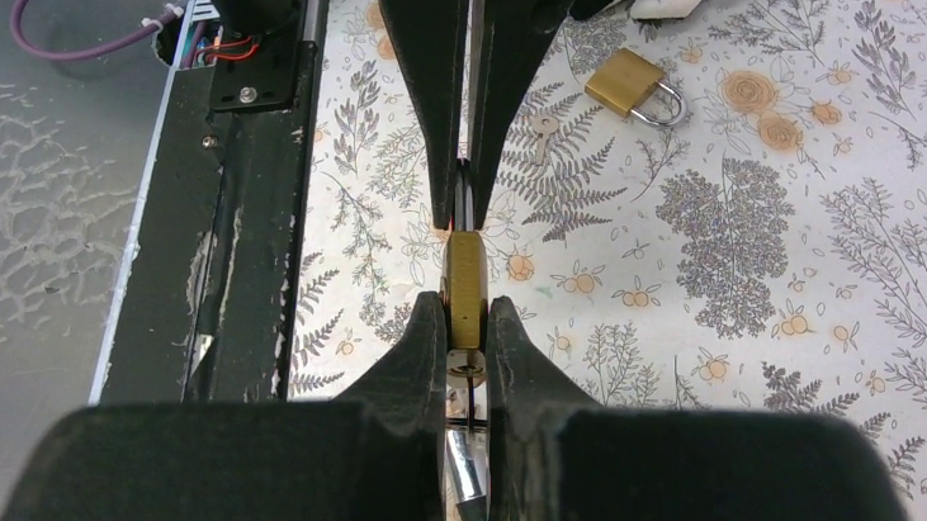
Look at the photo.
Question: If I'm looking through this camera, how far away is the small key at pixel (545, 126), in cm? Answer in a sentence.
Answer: The distance between the camera and the small key at pixel (545, 126) comes out to 41.4 cm.

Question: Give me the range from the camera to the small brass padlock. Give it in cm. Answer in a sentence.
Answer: The z-distance from the camera to the small brass padlock is 40.5 cm.

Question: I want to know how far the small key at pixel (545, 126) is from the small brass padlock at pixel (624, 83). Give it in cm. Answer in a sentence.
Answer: The vector from the small key at pixel (545, 126) to the small brass padlock at pixel (624, 83) has a length of 6.5 cm.

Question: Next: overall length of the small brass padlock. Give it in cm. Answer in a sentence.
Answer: The maximum extent of the small brass padlock is roughly 7.1 cm.

